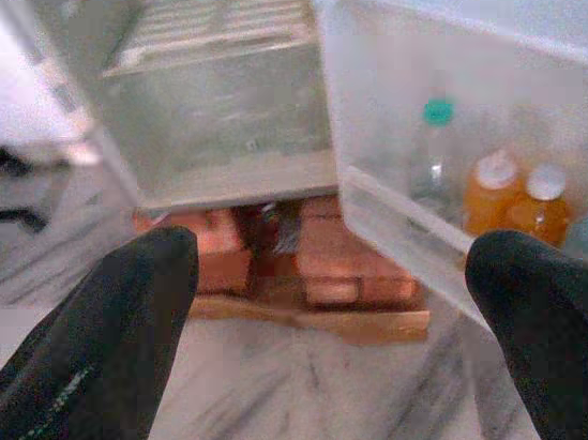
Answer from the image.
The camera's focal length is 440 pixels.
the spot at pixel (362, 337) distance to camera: 81.9 cm
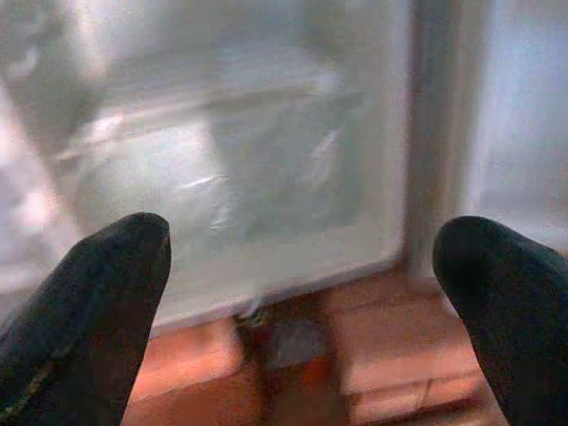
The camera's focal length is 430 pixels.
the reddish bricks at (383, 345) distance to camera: 55.4 cm
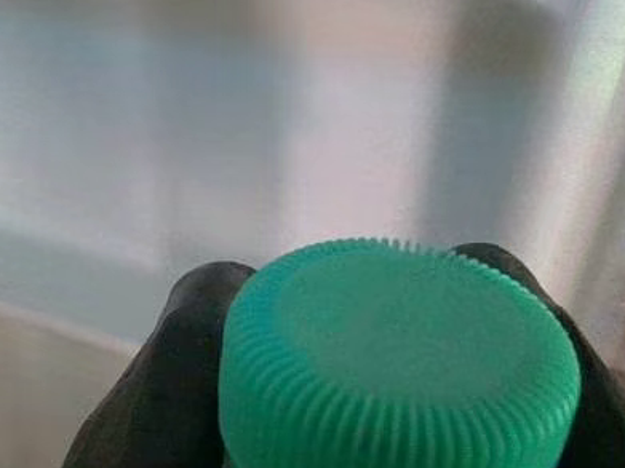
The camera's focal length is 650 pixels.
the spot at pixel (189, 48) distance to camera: 30.6 cm
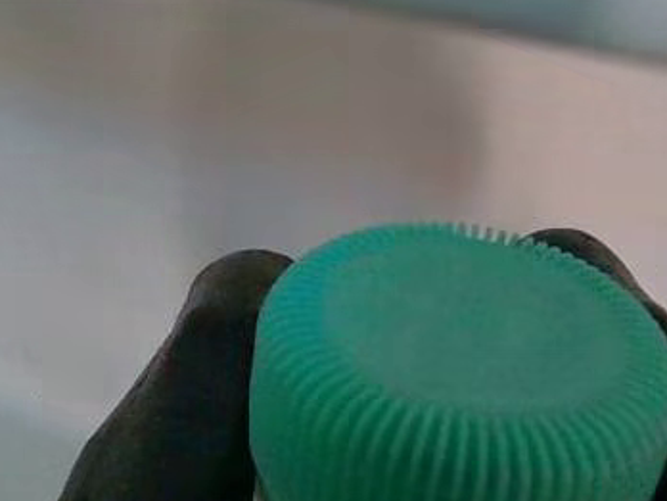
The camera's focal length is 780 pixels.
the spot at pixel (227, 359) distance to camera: 6.7 cm
